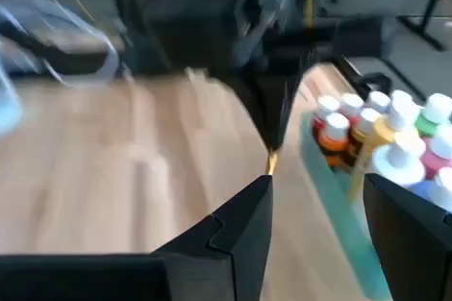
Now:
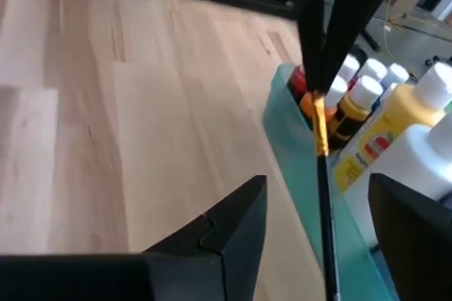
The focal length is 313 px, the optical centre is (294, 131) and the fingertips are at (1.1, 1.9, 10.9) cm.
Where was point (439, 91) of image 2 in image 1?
[397, 118]
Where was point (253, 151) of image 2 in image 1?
[294, 178]
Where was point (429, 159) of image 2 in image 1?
[385, 170]
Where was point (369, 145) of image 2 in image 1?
[365, 161]
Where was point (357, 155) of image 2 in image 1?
[361, 169]
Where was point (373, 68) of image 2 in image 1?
[375, 100]
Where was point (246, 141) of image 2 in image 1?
[289, 171]
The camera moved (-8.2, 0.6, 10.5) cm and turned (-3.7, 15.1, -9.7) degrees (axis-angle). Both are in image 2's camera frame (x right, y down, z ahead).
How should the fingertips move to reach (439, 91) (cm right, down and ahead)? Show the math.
In image 1: (397, 118)
Lens distortion: small
Without the rotation = (397, 118) rotated by (3.7, -15.1, 9.7) degrees = (314, 109)
Disparity in x = 314 - 439 = -125 px
Pixels from centre = 314 - 294 = 20 px
Depth = (focal length * move right - pixels from centre * move ahead) / disparity = (313 * (-8.2) - 20 * 10.5) / (-125) = (-2566.6 - 210) / (-125) = -2776.6 / (-125) = 22.2 cm
Right of the camera = (x - centre x) * depth / focal length = (439 - 294) * 22.2 / 313 = 10.3 cm
Down from the camera = (y - centre y) * depth / focal length = (91 - 131) * 22.2 / 313 = -2.8 cm
From the fingertips = (right, down, depth) - fingertips = (10.3, -2.8, 22.2) - (1.1, 1.9, 10.9) = (9.2, -4.7, 11.3) cm
Is that point where the fingertips would close? no
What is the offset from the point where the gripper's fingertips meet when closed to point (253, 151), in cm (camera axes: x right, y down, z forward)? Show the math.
In image 1: (294, 178)
Lens distortion: small
Without the rotation = (294, 178) rotated by (3.7, -15.1, 9.7) degrees = (204, 151)
Disparity in x = 204 - 253 = -49 px
Pixels from centre = 204 - 294 = -90 px
Depth = (focal length * move right - pixels from centre * move ahead) / disparity = (313 * (-8.2) - (-90) * 10.5) / (-49) = (-2566.6 - (-945)) / (-49) = -1621.6 / (-49) = 33.1 cm
Right of the camera = (x - centre x) * depth / focal length = (253 - 294) * 33.1 / 313 = -4.3 cm
Down from the camera = (y - centre y) * depth / focal length = (151 - 131) * 33.1 / 313 = 2.1 cm
From the fingertips = (right, down, depth) - fingertips = (-4.3, 2.1, 33.1) - (1.1, 1.9, 10.9) = (-5.4, 0.2, 22.2) cm
Is that point where the fingertips would close? no
